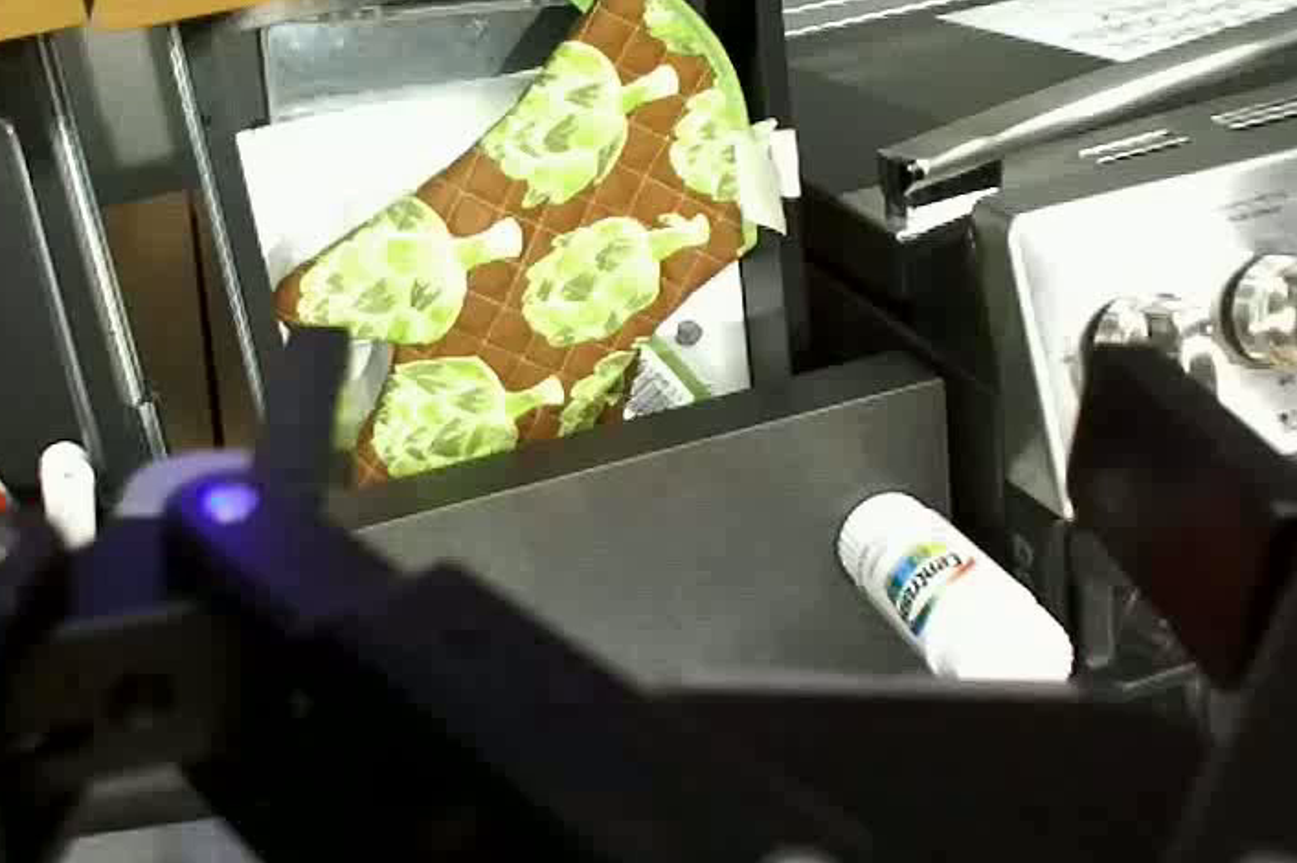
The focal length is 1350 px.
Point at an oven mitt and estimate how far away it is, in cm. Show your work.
Pixel: (528, 263)
Endpoints: (355, 449), (725, 56)
Apparent size = sqrt((725 - 355)^2 + (449 - 56)^2) = 540 px
Real size ≈ 26.9 cm
Distance = focal length * real size / apparent size = 1350 * 26.9 / 540 = 67.2 cm
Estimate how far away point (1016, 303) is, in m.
0.590
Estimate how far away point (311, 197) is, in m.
0.682
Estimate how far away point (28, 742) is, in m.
0.105
